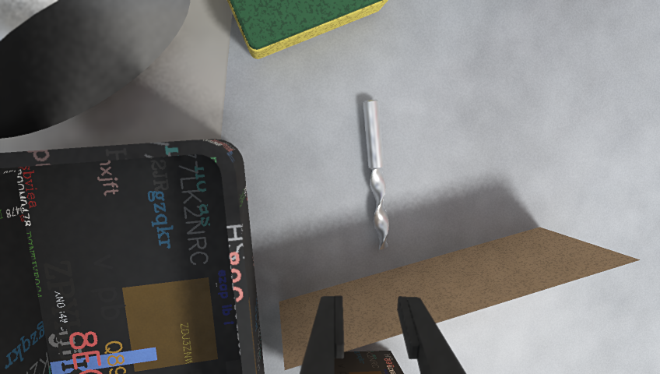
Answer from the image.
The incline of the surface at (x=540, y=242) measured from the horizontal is 90°.
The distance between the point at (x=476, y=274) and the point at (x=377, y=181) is 0.060m.
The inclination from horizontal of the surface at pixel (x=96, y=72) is 90°.
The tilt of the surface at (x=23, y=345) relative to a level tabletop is 90°.
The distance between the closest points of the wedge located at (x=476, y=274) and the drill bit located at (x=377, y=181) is 0.013m.
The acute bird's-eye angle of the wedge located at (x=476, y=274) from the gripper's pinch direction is 13°.
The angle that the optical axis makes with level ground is 78°.
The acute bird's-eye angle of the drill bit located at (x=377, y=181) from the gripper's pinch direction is 84°.
